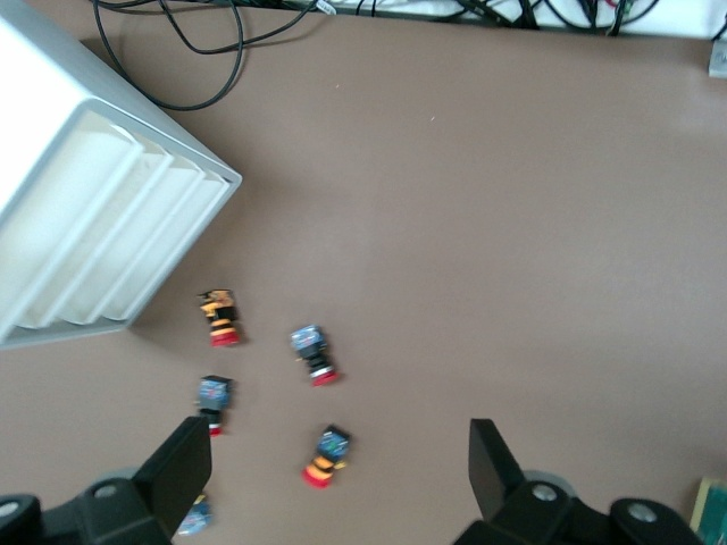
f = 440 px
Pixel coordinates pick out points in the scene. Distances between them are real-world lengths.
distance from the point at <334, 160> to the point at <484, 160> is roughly 20 cm
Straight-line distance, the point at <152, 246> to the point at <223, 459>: 31 cm.
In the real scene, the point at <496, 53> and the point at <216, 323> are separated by 52 cm, point to point.
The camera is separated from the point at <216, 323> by 60 cm.
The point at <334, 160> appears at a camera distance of 60 cm.
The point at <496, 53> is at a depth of 57 cm.
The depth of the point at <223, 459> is 62 cm.
